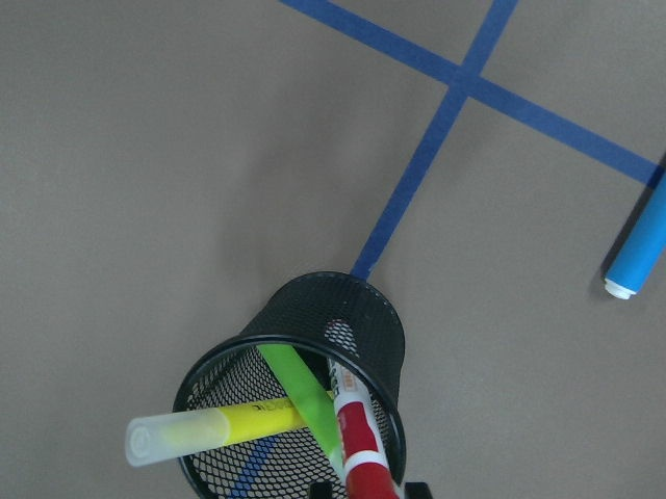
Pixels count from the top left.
Order the spot at pixel (489, 109) and the spot at pixel (42, 226) by distance to the camera: which is closest?
The spot at pixel (489, 109) is closest.
distance from camera to the spot at pixel (225, 90)?
I'd estimate 25.0cm.
please estimate depth for the spot at pixel (636, 162)
Estimated at 22.4cm.
What's the camera depth reading for the spot at pixel (208, 186)?
Close to 26.3cm.
